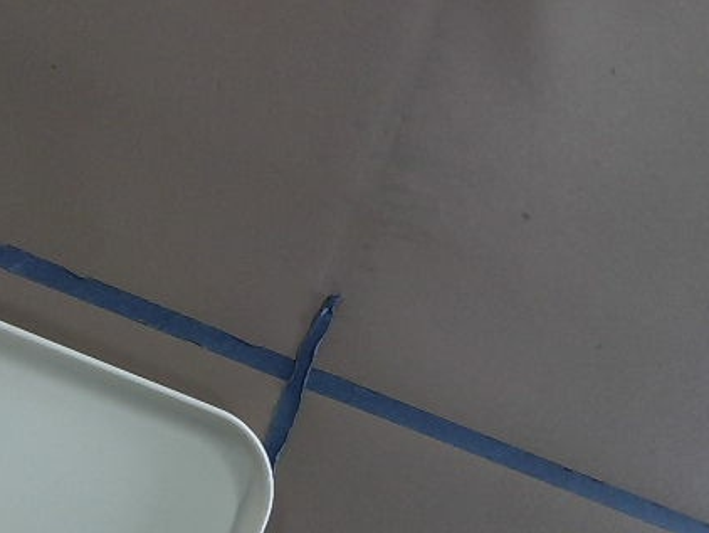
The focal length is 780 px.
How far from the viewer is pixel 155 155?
13.13 inches

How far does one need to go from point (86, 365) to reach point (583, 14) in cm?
29.9

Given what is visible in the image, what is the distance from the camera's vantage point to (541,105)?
0.399 metres

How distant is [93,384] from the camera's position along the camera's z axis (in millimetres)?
306

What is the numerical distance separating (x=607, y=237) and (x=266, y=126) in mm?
177

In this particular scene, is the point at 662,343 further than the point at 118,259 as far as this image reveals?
Yes

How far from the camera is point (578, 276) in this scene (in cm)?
39.0

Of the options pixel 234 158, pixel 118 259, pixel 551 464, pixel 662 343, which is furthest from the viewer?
pixel 662 343

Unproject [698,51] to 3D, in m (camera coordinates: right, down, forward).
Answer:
(0.180, -0.112, 0.435)

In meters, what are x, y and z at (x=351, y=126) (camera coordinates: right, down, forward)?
(-0.001, -0.064, 0.365)

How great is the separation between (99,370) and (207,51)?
148mm

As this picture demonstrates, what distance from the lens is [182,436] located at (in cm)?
31.4

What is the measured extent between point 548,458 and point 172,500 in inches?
6.92

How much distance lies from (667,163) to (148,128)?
26.1 centimetres

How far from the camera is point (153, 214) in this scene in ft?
1.079

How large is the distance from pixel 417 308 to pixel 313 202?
0.222ft

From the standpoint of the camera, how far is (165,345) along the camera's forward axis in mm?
321

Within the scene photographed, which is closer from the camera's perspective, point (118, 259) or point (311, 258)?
point (118, 259)

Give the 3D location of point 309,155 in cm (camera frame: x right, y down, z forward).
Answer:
(-2.0, -5.0, 35.6)

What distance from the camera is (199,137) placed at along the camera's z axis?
34.1 cm

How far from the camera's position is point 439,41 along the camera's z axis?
1.267 ft

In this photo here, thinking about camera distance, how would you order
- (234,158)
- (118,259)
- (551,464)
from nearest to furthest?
(118,259)
(234,158)
(551,464)

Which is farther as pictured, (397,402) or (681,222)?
(681,222)
